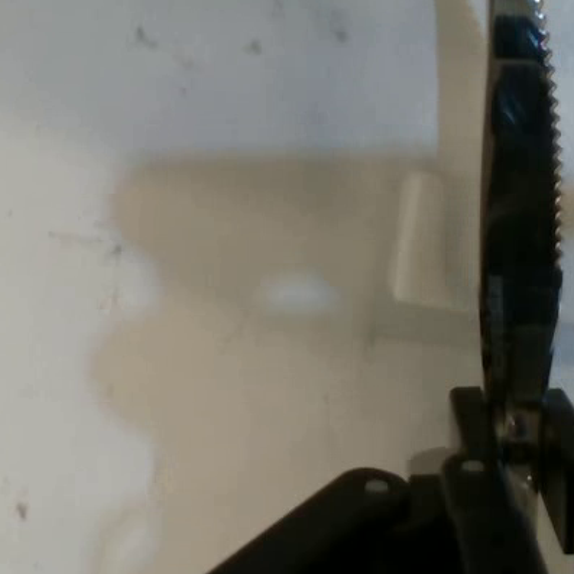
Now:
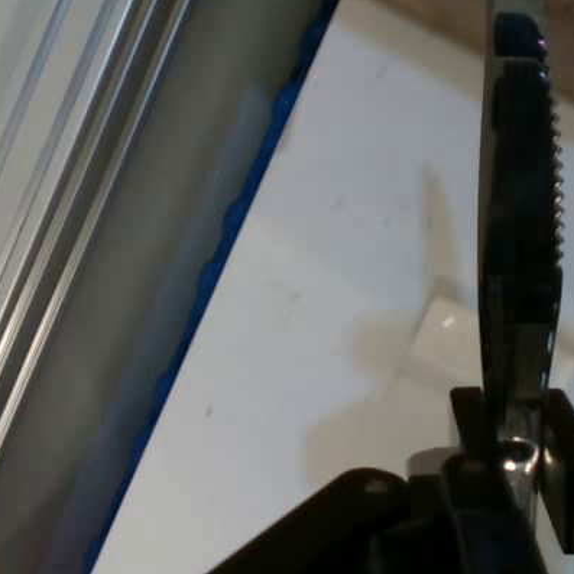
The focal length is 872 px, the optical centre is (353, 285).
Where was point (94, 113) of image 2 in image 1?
out of view
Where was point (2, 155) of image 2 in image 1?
out of view
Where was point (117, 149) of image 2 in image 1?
out of view
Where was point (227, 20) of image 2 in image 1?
out of view
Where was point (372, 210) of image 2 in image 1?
[216, 33]
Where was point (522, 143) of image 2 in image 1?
moved
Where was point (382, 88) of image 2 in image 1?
out of view
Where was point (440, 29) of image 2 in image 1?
out of view
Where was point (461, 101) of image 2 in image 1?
out of view
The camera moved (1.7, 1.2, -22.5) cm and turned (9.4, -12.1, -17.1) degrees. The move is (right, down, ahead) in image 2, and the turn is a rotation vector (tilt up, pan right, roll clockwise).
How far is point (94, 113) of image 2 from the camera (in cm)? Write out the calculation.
Match in image 1: out of view, so can't triangulate
Depth: about 51.8 cm
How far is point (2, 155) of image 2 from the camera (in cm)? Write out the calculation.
Match in image 1: out of view, so can't triangulate
Depth: about 53.0 cm
